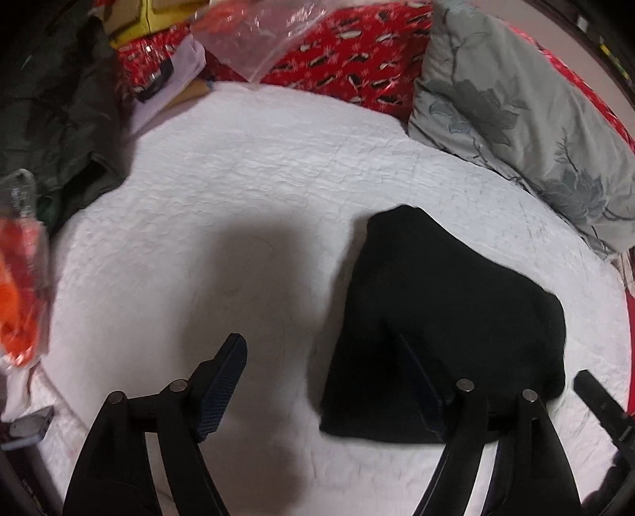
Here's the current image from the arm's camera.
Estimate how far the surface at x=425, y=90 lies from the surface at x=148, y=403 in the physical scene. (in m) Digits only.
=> 0.444
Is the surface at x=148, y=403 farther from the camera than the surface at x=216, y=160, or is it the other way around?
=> surface at x=216, y=160
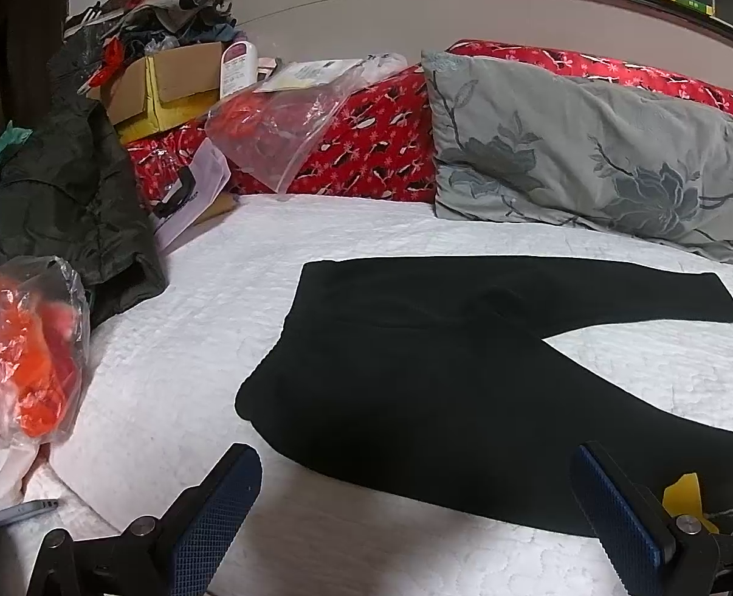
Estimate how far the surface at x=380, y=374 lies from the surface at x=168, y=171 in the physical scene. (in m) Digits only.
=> 0.837
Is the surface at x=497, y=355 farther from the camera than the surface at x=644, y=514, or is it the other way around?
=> surface at x=497, y=355
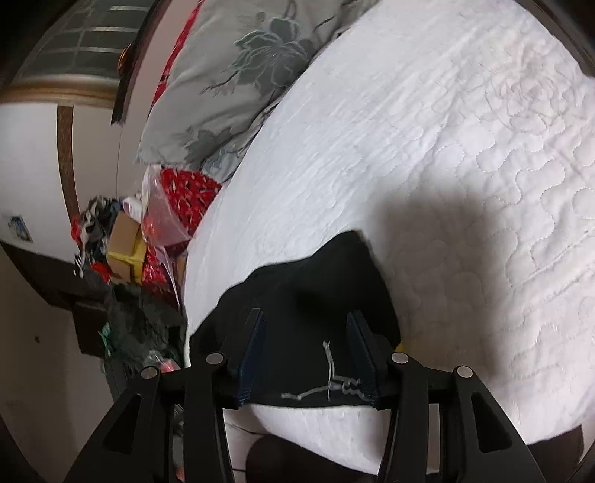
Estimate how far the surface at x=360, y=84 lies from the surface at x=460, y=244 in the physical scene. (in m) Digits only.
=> 0.206
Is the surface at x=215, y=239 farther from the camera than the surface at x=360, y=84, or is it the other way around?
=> surface at x=215, y=239
